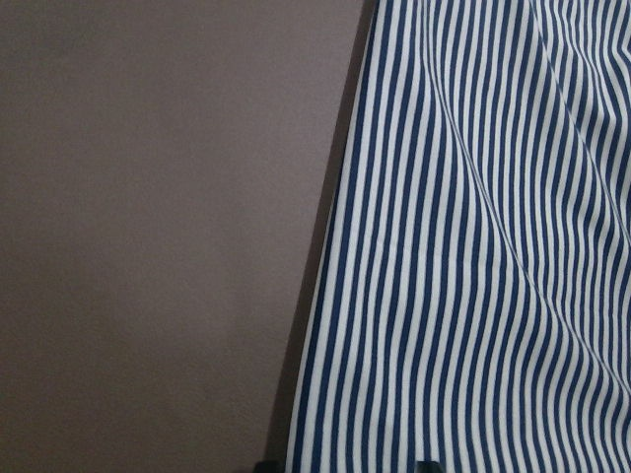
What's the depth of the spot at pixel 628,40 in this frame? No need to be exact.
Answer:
around 27 cm
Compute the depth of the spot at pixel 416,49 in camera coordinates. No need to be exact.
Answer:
around 20 cm
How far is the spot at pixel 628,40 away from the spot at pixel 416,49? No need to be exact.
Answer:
around 15 cm
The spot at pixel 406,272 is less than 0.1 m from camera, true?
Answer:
no
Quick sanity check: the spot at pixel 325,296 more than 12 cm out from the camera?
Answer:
yes
